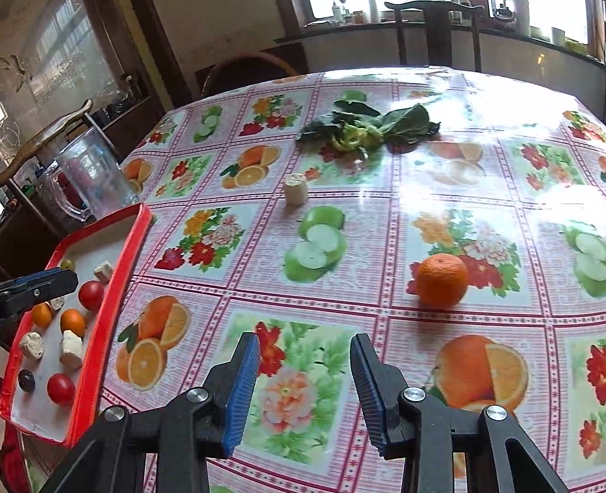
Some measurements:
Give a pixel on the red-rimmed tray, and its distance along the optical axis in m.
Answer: (x=127, y=267), 0.267 m
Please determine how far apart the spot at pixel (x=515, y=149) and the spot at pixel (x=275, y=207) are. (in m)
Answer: Roughly 0.287 m.
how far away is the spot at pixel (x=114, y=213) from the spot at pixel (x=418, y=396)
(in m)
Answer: Roughly 0.408 m.
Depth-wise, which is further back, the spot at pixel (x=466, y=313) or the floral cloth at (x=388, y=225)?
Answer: The floral cloth at (x=388, y=225).
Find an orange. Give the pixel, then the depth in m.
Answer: (x=442, y=281), 0.159 m
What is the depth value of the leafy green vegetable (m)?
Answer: Roughly 0.303 m.
